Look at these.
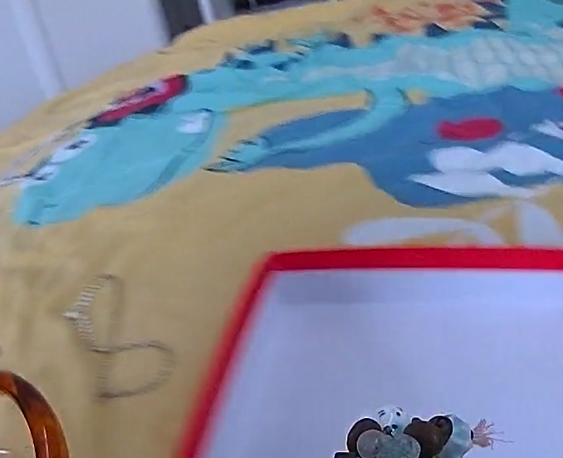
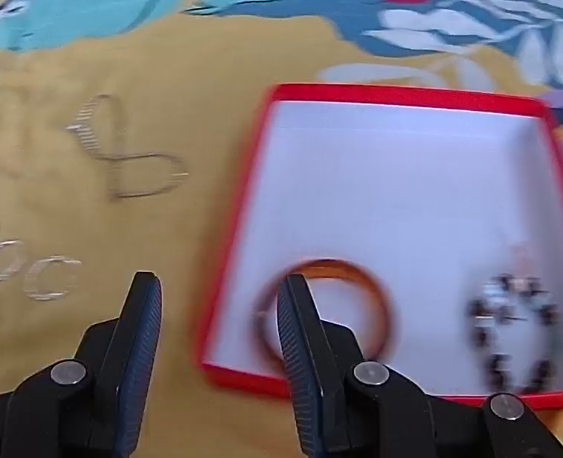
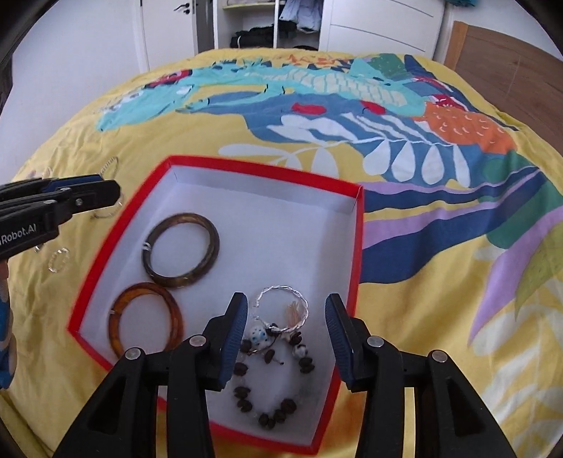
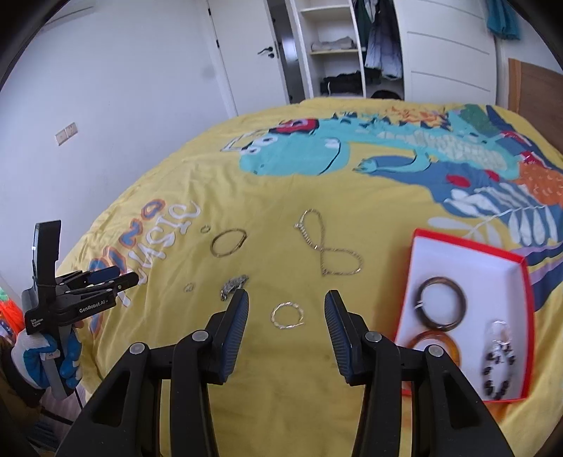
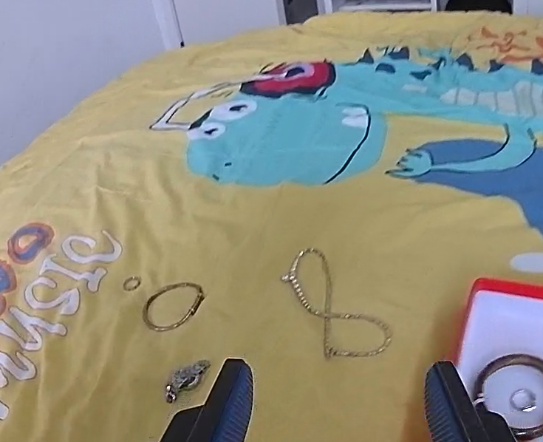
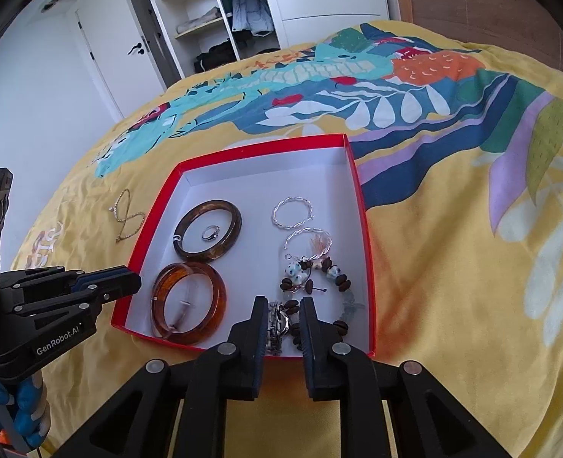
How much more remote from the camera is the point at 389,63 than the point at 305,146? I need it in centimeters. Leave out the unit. 20.7
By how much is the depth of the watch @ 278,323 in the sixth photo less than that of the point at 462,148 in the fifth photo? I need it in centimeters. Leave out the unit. 41.0
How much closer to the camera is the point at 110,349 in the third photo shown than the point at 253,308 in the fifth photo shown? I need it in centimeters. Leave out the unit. 30.7
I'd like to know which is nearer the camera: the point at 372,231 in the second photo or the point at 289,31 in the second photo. point at 372,231 in the second photo
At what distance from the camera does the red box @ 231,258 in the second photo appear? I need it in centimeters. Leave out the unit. 24.9
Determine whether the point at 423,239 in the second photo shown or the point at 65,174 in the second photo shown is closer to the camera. point at 423,239 in the second photo shown
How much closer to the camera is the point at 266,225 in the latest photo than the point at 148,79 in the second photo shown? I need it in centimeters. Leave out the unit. 18.7
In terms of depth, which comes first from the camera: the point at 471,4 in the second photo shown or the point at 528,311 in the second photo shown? point at 528,311 in the second photo shown
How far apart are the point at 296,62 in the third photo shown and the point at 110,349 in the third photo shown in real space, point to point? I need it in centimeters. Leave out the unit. 89.7
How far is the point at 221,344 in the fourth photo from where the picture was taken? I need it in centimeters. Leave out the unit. 7.3
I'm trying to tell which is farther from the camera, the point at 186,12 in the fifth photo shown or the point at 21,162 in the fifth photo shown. point at 186,12 in the fifth photo shown
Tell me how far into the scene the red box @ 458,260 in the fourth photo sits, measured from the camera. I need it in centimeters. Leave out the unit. 24.0
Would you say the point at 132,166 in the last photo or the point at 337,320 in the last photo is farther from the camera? point at 132,166 in the last photo
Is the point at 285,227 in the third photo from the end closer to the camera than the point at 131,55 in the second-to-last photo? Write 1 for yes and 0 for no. 1
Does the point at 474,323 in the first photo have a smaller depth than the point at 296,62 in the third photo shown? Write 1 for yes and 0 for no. 1
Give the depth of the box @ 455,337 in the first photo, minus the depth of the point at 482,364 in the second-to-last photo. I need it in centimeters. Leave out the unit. -6.2
